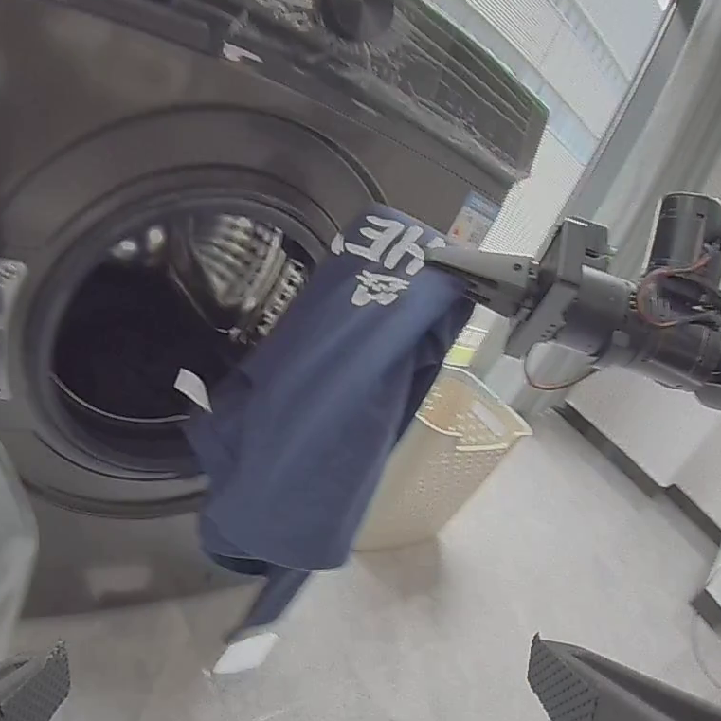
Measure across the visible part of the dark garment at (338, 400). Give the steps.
Real size ≈ 12.8 cm
Edges: (248, 355), (402, 433)
Size in pixels = √((402 - 248)² + (433 - 355)²) = 173 px
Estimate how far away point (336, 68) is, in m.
0.330
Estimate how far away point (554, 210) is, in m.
1.846
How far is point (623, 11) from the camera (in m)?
1.307
